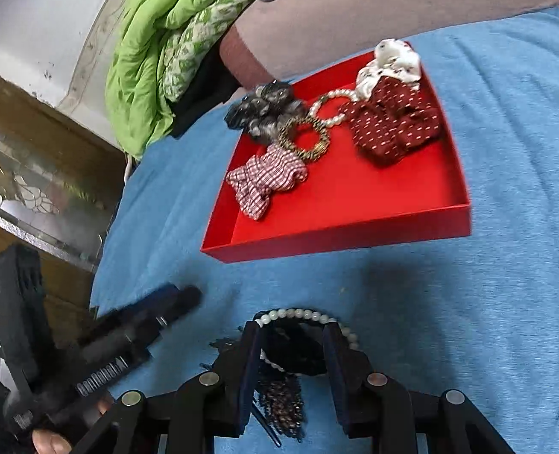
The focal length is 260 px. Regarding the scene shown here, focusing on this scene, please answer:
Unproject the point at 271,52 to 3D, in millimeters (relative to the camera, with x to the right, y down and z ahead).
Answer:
(-19, -339, 425)

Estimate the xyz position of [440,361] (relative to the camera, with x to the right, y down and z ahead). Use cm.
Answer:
(9.0, 7.2, 11.2)

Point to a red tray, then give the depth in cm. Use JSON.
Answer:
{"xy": [338, 230], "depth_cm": 16.9}

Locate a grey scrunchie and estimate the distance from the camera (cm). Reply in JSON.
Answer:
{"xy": [265, 107], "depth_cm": 29.2}

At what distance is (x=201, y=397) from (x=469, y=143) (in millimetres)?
234

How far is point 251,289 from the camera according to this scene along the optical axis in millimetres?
233

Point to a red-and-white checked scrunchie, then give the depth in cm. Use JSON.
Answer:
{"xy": [265, 177], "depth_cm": 24.7}

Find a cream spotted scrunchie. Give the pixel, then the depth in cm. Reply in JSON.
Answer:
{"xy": [393, 58], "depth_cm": 19.2}

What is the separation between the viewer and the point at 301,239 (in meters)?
0.192

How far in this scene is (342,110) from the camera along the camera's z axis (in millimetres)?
219

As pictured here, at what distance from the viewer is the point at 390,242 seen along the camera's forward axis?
167 mm

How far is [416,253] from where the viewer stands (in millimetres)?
155

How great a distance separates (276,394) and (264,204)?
0.563 feet

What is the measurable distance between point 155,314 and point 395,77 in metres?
0.277

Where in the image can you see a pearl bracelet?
(333, 102)

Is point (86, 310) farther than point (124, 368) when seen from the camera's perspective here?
Yes

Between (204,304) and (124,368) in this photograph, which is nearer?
(124,368)

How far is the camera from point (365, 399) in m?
0.065

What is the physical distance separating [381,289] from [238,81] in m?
0.597

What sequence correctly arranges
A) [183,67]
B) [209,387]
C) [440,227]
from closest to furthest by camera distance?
[209,387] → [440,227] → [183,67]

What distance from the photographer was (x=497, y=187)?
134 millimetres

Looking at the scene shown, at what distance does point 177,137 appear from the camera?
0.637m

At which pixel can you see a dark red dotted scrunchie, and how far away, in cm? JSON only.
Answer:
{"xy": [393, 122], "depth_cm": 18.6}
